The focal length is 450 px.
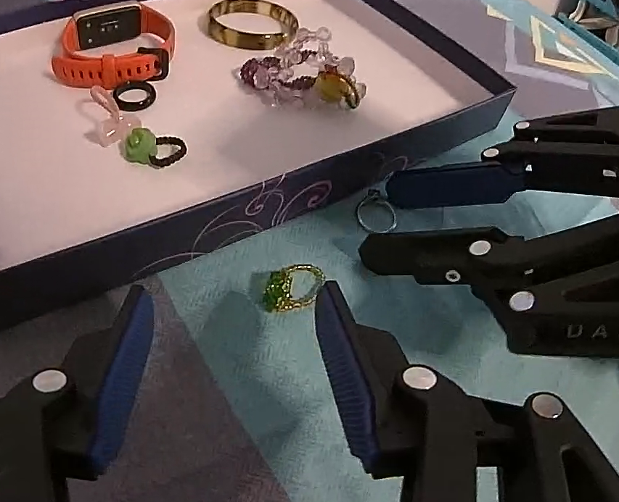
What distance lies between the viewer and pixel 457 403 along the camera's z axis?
0.251 feet

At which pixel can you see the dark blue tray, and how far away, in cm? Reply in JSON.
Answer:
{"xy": [265, 208], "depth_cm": 15.9}

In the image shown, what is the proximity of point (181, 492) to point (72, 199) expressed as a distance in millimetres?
118

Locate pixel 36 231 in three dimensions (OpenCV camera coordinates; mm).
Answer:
(-102, -5, 147)

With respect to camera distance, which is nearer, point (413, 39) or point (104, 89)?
point (104, 89)

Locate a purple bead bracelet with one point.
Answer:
(294, 69)

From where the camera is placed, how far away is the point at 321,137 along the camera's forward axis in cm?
21.3

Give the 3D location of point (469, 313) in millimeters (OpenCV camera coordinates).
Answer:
(65, 27, 173)

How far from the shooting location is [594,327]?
0.318 feet

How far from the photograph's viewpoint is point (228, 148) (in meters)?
0.20

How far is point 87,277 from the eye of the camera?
0.13 m

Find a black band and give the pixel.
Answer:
[150, 148]

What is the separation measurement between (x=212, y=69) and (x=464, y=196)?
15.1 cm

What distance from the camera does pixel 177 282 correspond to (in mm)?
153

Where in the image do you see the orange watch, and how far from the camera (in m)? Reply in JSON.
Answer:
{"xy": [111, 40], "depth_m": 0.224}

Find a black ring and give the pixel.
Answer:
[132,95]

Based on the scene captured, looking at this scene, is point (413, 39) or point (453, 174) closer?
point (453, 174)

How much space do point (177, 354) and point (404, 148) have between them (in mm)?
127

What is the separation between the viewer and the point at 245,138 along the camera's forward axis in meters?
0.20

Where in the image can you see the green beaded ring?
(292,287)

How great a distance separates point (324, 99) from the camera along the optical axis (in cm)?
21.8

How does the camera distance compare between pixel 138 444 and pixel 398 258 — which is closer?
pixel 138 444

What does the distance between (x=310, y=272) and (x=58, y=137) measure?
12.8 cm
